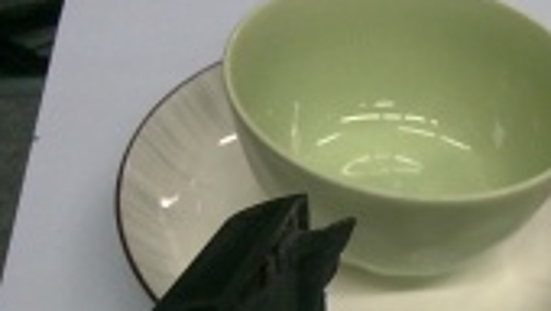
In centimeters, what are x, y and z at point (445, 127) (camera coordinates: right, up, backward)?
(7.1, 1.2, -29.2)

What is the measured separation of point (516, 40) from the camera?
26.0 cm

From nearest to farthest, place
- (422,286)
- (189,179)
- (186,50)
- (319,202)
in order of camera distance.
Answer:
(319,202) < (422,286) < (189,179) < (186,50)

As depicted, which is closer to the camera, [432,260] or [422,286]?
[432,260]

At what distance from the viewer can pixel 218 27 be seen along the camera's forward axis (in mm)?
385

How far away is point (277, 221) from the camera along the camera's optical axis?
0.09 metres

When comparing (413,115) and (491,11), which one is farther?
(413,115)

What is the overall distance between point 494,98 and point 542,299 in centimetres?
8.5

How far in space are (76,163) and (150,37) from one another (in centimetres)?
9.4

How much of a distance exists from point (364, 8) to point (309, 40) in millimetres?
25

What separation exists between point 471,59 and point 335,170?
0.07 metres

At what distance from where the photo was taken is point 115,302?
10.09 inches

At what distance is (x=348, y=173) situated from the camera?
29.1cm

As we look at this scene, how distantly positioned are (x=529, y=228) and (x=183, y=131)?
0.14m

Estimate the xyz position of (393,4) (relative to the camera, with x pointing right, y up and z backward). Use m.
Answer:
(0.047, 0.059, -0.279)

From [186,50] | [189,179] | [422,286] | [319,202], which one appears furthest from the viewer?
[186,50]

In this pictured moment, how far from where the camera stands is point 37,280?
0.27 metres

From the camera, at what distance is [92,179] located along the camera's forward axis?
30.3 centimetres

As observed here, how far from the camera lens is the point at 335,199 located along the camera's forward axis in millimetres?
197

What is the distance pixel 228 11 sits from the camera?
0.40m

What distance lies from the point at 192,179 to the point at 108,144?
0.172 feet

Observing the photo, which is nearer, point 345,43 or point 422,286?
point 422,286

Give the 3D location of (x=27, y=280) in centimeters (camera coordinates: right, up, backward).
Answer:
(-8.4, -4.4, -26.6)
